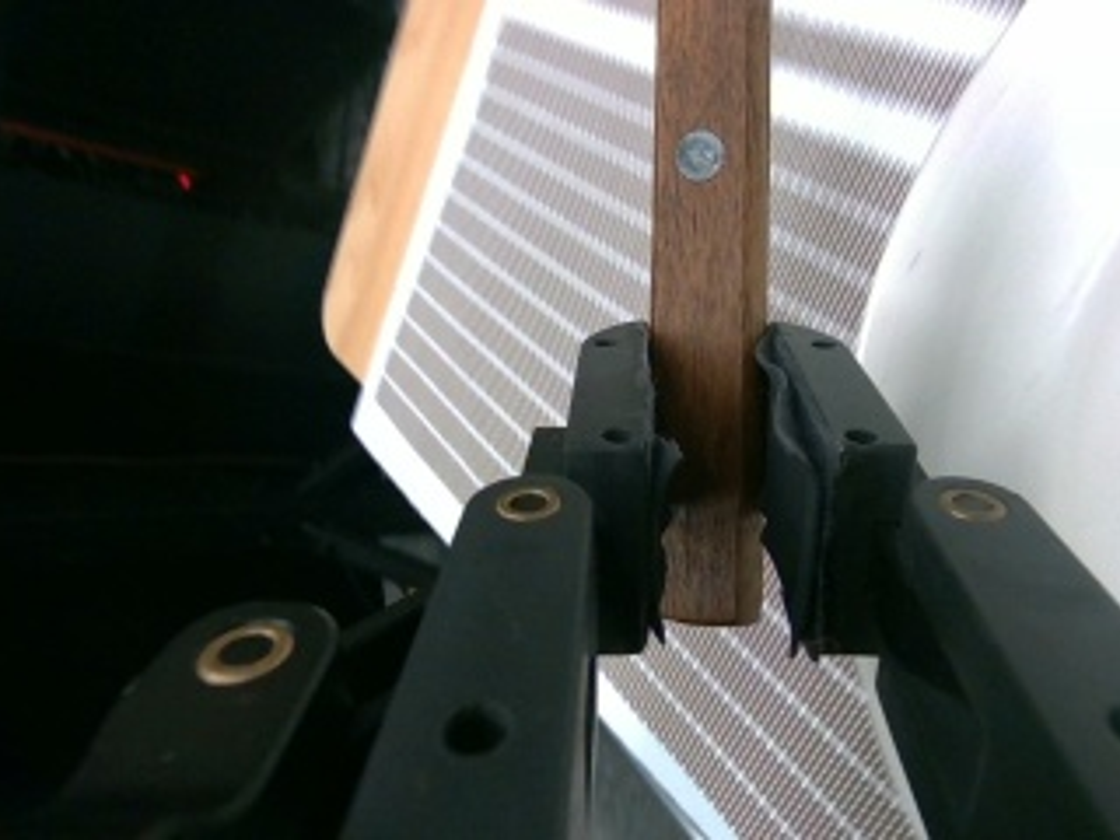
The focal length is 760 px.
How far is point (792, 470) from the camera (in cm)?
8.9
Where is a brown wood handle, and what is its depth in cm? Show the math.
Location: (712, 225)
Edge pixels: (652, 311), (764, 311)
Size in the image = 764 - 652 = 112 px
Physical size ≈ 1.6 cm
Depth = focal length × physical size / size in the image = 760 × 1.6 / 112 = 10.9 cm
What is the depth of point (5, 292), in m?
1.11
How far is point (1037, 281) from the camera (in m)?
0.12
